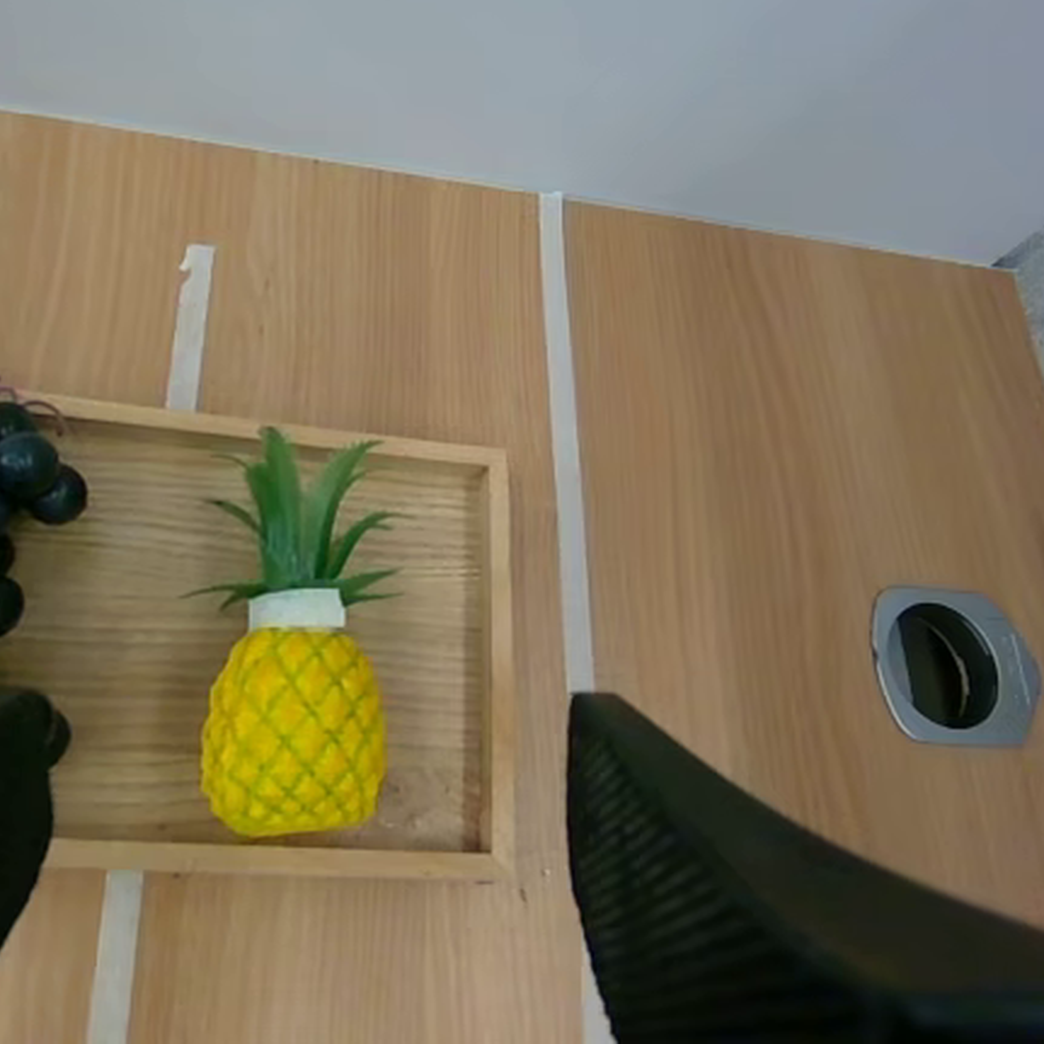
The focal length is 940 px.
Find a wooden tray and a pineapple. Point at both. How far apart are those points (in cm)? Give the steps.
Wooden tray: at (129, 655), depth: about 33.1 cm
Pineapple: at (296, 715), depth: about 28.0 cm
Difference in the image plane: about 6.6 cm
Depth difference = 33.1 - 28.0 = 5.1 cm
Distance = sqrt(difference in the image plane^2 + depth difference^2) = sqrt(6.6^2 + 5.1^2) = 8.3 cm
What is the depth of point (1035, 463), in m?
0.468
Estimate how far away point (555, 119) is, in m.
0.423
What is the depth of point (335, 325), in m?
0.410
